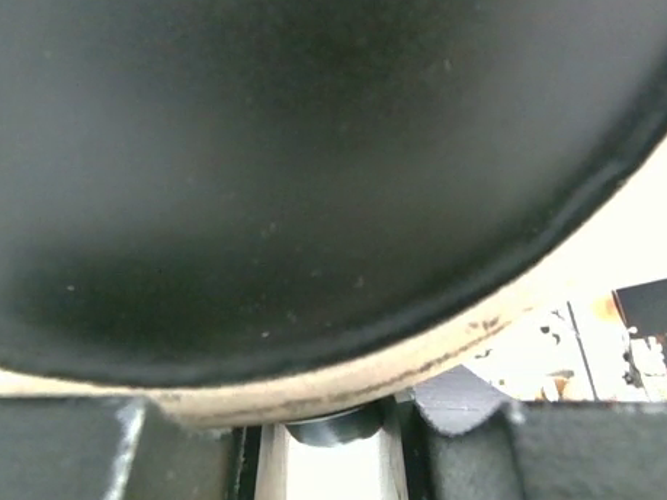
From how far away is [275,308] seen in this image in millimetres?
76

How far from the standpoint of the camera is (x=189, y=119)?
0.227ft

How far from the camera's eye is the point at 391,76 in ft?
0.22

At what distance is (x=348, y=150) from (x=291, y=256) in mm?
16

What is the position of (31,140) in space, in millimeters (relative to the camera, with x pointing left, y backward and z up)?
(37, -69, 14)

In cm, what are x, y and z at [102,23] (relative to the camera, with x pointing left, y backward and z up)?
(2.7, -6.5, 2.6)

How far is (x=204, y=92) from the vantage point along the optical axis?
6.8cm

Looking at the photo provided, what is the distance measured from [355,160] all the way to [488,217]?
0.02 meters

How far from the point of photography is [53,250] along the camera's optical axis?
0.243ft

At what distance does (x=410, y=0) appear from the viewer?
0.06 meters

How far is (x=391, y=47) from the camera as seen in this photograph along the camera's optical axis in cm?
6.6

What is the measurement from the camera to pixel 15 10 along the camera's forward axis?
64mm

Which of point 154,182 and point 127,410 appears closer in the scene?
point 127,410

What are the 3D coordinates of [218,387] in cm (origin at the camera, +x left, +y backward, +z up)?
(1.5, -7.6, -1.8)

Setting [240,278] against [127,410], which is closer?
[127,410]

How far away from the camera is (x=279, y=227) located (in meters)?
0.07

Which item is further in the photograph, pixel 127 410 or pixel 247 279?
pixel 247 279

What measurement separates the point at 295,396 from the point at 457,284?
0.03m

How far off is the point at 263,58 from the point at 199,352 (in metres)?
0.04

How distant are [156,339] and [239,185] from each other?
0.078ft
